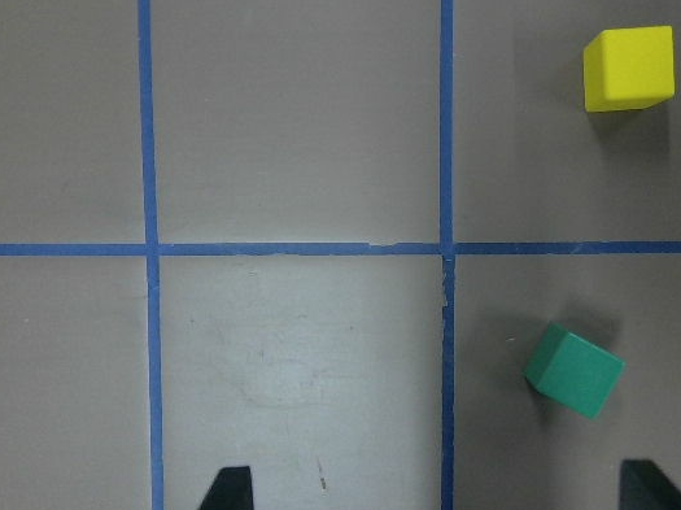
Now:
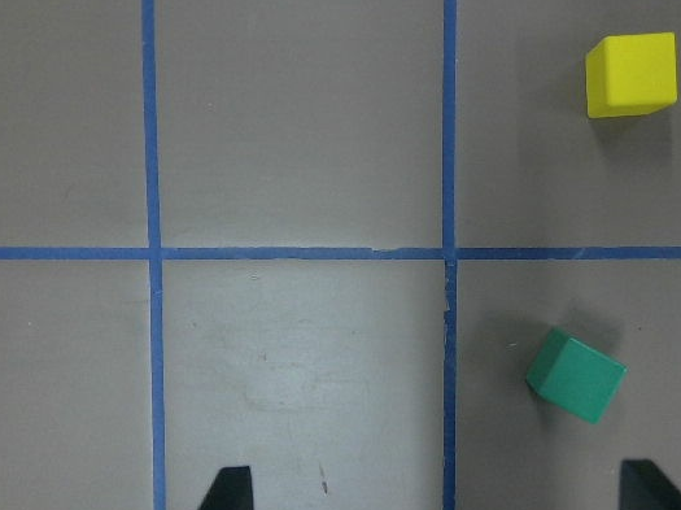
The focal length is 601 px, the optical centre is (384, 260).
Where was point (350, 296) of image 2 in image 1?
[348, 292]
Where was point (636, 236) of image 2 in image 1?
[634, 231]
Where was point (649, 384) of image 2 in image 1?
[647, 379]
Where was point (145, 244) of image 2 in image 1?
[142, 240]
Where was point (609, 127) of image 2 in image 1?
[606, 122]
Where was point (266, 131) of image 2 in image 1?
[263, 127]
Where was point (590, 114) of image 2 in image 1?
[588, 108]
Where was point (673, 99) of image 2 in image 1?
[671, 93]
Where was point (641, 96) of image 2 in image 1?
[639, 90]
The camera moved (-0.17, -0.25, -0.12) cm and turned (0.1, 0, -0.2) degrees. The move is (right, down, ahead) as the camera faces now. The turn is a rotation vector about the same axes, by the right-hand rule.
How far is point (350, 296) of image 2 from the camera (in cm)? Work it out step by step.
In image 1: (348, 292)
Lens distortion: small
Corrected for the turn = (348, 292) rotated by (-0.1, 0, 0.2) degrees = (348, 293)
Disparity in y = 293 - 296 = -3 px, too small to triangulate
Estimated depth: about 48.8 cm
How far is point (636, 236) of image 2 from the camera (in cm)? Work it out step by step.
In image 1: (634, 231)
Lens distortion: small
Corrected for the turn = (634, 231) rotated by (-0.1, 0, 0.2) degrees = (634, 233)
Disparity in y = 233 - 236 = -3 px, too small to triangulate
Estimated depth: about 48.1 cm
